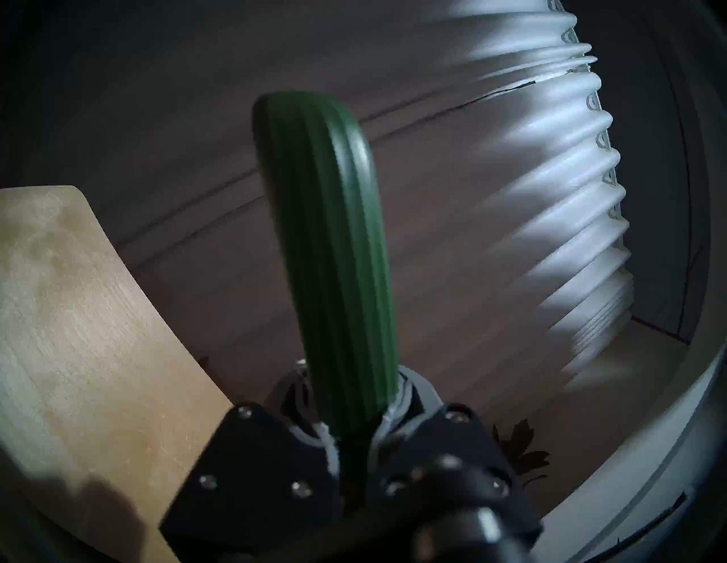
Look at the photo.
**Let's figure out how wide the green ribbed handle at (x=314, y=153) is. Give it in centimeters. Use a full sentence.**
Width-wise, the green ribbed handle at (x=314, y=153) comes in at 2.7 cm.

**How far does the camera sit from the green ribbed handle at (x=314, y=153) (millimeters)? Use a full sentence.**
The range from the camera to the green ribbed handle at (x=314, y=153) is 62 mm.

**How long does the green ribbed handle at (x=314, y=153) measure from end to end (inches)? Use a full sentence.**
The length of the green ribbed handle at (x=314, y=153) is about 3.7 in.

